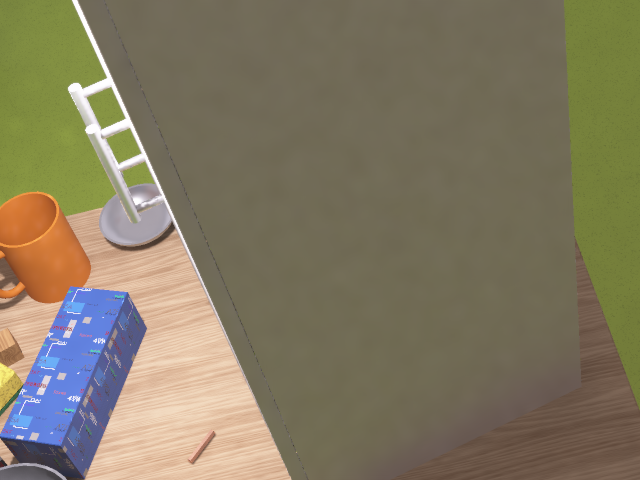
relative depth the box @ [75, 381] wrt the point at [299, 40]: 0.49 meters
farther from lens, the point at [103, 379] or the bowl @ [134, 233]: the bowl @ [134, 233]
the point at [477, 392] distance to camera: 1.11 meters
the point at [414, 412] depth from viewpoint: 1.09 meters
